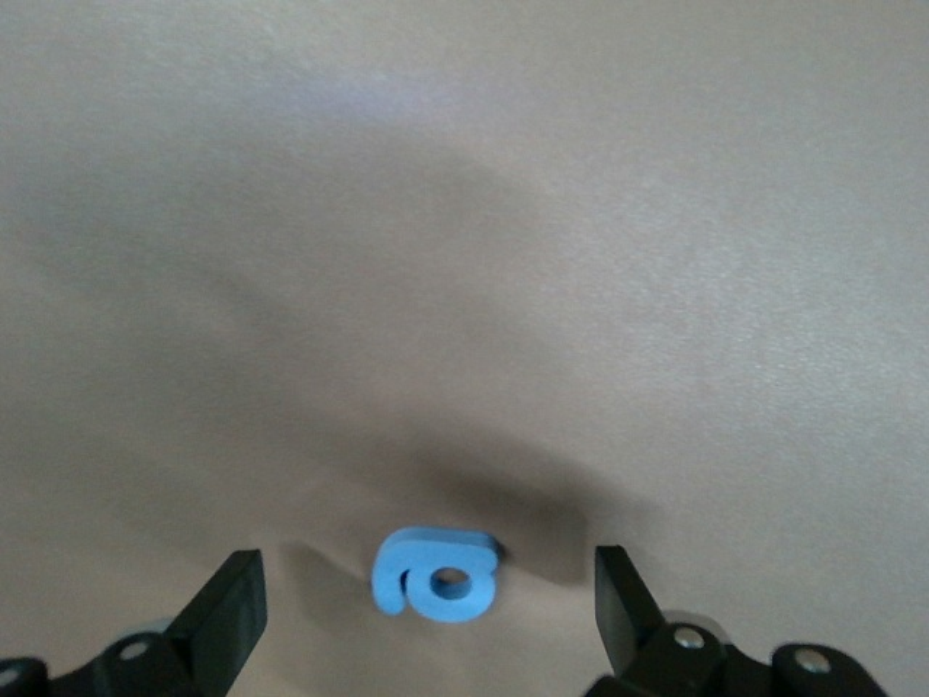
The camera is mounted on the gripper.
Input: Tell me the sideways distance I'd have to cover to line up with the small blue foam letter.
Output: Left by 4 mm
